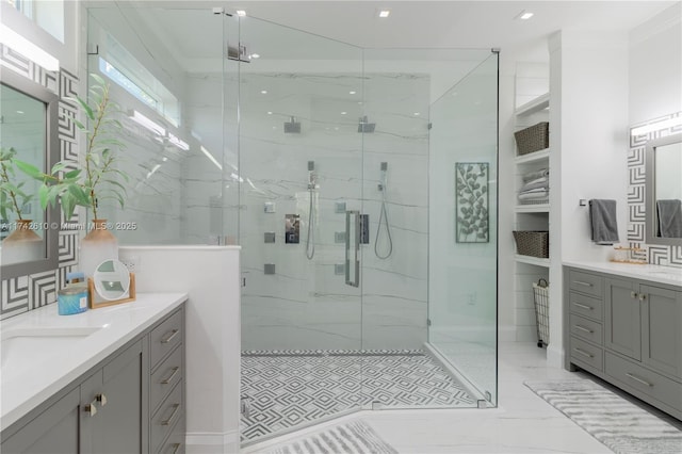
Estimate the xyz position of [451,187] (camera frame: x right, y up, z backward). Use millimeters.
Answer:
(858, 311, -2867)

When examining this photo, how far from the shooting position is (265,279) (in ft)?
9.09

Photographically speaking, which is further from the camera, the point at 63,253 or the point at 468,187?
the point at 468,187

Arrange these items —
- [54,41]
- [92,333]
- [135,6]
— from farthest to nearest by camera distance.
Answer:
[135,6], [54,41], [92,333]

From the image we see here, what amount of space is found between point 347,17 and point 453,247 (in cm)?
197

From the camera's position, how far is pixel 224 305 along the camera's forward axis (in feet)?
6.36

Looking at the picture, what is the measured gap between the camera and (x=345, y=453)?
6.28 ft

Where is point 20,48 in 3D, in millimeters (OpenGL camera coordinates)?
(-1265, 705, -1456)

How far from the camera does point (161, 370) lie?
1.57 meters

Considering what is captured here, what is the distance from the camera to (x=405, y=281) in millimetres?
3064

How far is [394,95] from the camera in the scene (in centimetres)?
291

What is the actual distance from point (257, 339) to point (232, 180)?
4.22 ft

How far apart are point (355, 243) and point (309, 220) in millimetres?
380

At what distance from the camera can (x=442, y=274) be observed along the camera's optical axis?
3014 millimetres

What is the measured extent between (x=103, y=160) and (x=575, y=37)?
3639mm

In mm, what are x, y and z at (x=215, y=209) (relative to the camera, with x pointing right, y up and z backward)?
(-707, 99, -2080)

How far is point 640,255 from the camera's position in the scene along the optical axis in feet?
9.96

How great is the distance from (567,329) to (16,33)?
385cm

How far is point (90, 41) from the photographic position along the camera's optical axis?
198cm

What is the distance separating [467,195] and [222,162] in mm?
1768

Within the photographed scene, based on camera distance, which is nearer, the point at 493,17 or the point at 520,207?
the point at 493,17

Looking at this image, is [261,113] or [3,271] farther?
[261,113]

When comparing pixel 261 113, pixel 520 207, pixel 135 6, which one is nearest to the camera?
pixel 135 6
